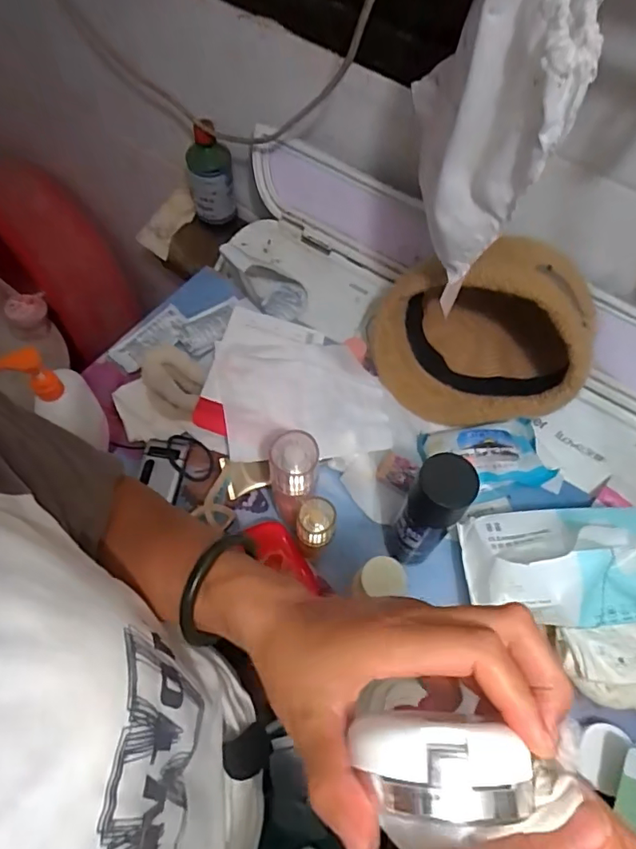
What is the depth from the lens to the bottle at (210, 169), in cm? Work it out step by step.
Opposite edges: (199, 125), (210, 225)
Actual span parallel to the image plane ≈ 16.1 cm
Span in pixels = sqrt((210 - 199)^2 + (225 - 125)^2) = 101 px
Focal length ≈ 530 px
Distance = focal length * actual span / span in pixels = 530 * 16.1 / 101 = 84.5 cm
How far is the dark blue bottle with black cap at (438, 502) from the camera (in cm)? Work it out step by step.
Opposite edges: (463, 457), (403, 564)
Actual span parallel to the image plane ≈ 12.0 cm
Span in pixels = sqrt((463 - 403)^2 + (564 - 457)^2) = 123 px
Distance = focal length * actual span / span in pixels = 530 * 12.0 / 123 = 51.7 cm
